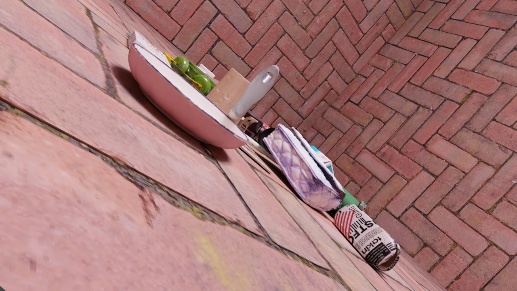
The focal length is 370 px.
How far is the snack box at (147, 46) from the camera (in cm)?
78.0
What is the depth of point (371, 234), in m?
0.691
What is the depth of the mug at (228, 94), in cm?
75.3
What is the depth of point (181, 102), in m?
0.470
